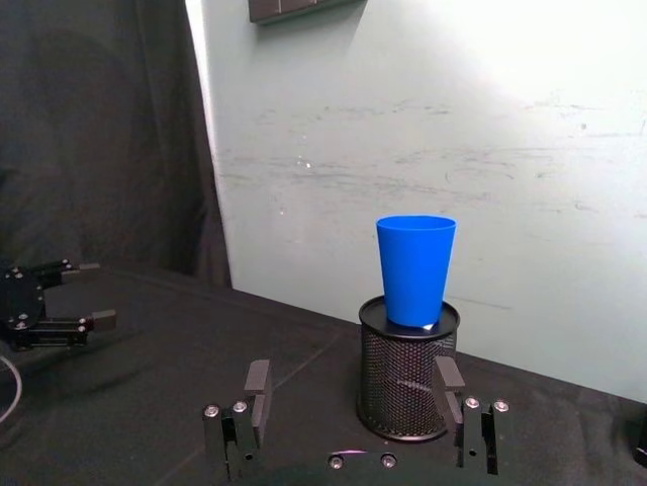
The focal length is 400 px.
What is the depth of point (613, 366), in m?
0.608
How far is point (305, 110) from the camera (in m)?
0.839
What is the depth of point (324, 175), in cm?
85.0
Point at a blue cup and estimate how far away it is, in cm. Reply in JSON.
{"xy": [417, 242], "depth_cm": 29.6}
